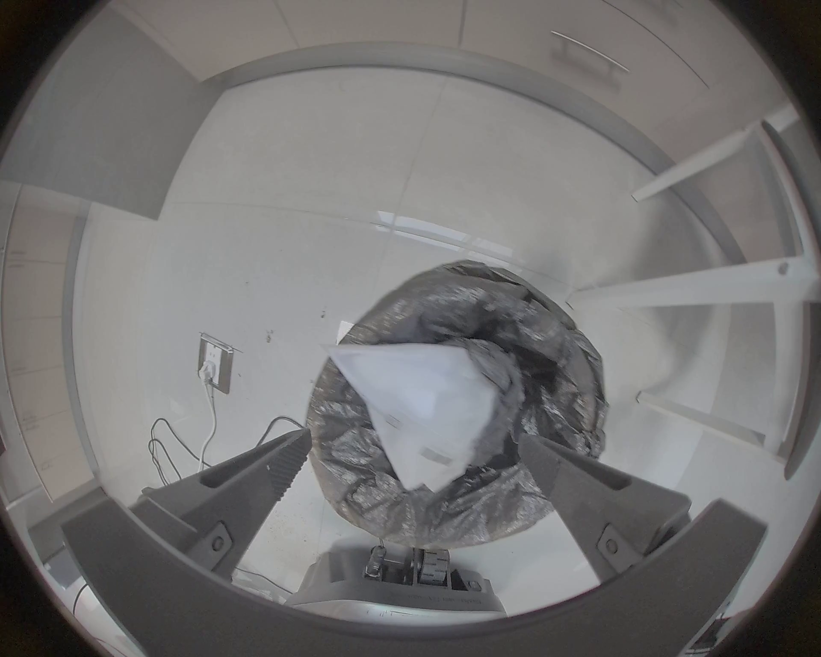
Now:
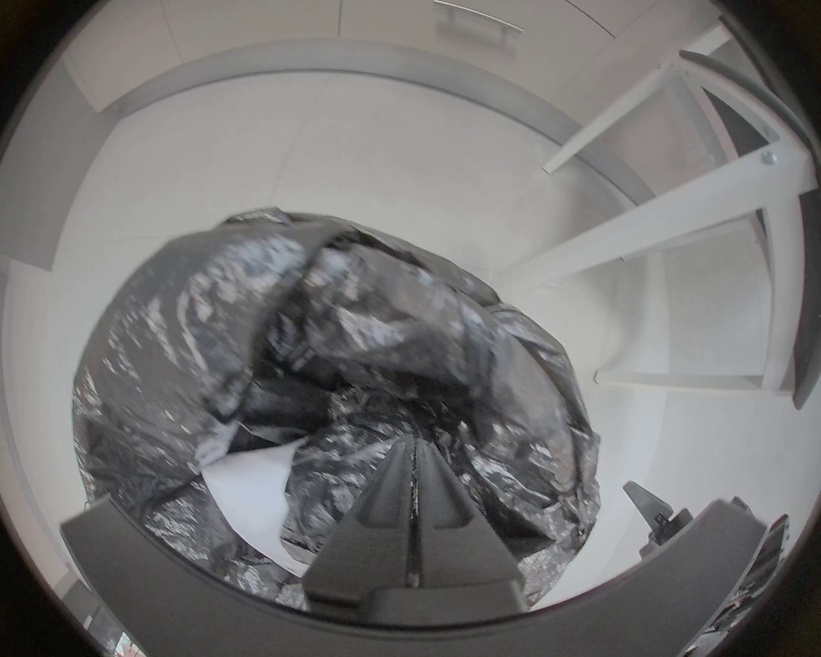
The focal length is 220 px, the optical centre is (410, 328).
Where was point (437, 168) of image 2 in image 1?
[540, 185]
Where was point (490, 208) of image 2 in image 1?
[579, 228]
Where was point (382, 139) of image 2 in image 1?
[495, 150]
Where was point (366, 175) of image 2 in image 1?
[481, 184]
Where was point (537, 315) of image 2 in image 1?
[600, 329]
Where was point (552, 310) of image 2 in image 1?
[614, 327]
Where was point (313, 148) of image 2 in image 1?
[436, 151]
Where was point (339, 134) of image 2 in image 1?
[459, 140]
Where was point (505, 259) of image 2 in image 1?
[584, 276]
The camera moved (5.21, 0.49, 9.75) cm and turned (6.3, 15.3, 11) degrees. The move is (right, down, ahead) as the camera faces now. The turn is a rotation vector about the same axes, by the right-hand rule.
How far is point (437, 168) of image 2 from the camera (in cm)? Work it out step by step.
In image 1: (540, 185)
Lens distortion: too large to triangulate
Estimated depth ≈ 33.8 cm
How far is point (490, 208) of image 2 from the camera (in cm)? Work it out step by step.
In image 1: (579, 228)
Lens distortion: too large to triangulate
Estimated depth ≈ 35.7 cm
